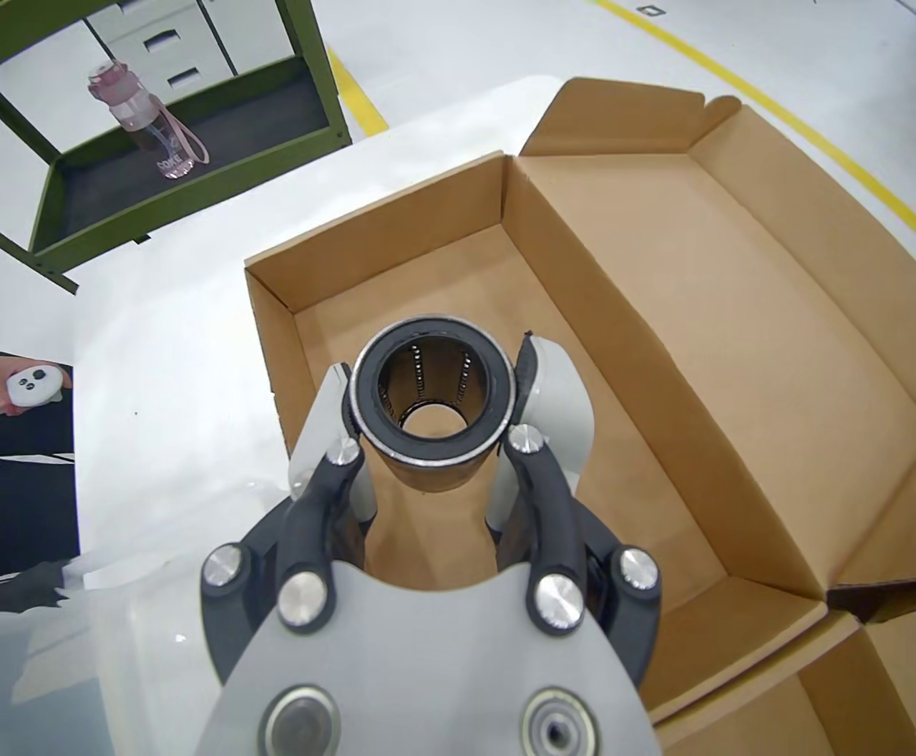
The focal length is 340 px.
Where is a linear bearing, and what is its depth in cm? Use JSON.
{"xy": [436, 449], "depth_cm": 10.1}
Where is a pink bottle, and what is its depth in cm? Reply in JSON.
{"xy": [144, 122], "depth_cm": 60.3}
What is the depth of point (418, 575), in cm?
21.4
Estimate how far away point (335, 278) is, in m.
0.283
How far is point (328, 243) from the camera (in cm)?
25.2
